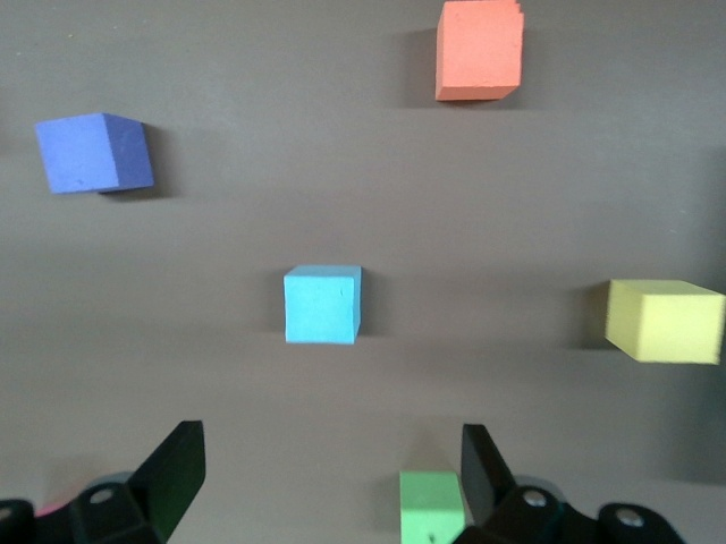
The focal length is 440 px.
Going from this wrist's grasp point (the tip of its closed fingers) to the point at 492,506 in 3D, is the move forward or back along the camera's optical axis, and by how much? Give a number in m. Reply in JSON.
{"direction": "back", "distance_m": 0.050}

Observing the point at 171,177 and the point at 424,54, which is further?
the point at 171,177

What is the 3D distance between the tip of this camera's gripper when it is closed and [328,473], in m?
0.355

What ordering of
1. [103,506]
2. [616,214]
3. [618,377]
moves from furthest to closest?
[618,377], [616,214], [103,506]

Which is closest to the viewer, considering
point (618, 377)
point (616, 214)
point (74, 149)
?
point (74, 149)

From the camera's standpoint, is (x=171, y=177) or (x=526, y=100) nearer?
(x=526, y=100)

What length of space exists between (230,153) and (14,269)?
0.269 m

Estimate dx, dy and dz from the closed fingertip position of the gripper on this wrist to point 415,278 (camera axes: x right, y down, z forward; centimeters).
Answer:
(6.0, -5.6, 26.7)

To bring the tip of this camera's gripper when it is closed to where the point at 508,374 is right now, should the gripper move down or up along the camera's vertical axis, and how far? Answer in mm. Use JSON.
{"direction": "down", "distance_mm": 42}

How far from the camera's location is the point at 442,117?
400mm

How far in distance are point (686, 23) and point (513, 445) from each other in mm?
422

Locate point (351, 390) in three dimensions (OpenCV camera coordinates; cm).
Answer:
(-1.5, 12.2, 45.9)

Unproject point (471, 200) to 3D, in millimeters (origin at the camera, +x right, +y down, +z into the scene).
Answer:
(99, -70, 413)

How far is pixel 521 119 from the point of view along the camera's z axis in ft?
1.299

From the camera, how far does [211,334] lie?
457 millimetres

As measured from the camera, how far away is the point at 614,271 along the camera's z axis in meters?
0.417

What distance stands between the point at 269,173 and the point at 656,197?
0.362m

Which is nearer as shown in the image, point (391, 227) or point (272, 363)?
point (391, 227)

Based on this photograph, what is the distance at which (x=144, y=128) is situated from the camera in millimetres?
420

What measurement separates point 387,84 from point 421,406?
31.8cm

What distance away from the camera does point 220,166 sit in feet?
1.386

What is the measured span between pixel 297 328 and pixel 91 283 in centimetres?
24.2

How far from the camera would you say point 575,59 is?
0.383 meters

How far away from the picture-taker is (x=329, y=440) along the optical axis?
0.472 m

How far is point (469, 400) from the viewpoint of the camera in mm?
452

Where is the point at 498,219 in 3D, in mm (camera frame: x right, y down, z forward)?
(125, -52, 414)

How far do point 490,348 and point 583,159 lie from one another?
199mm
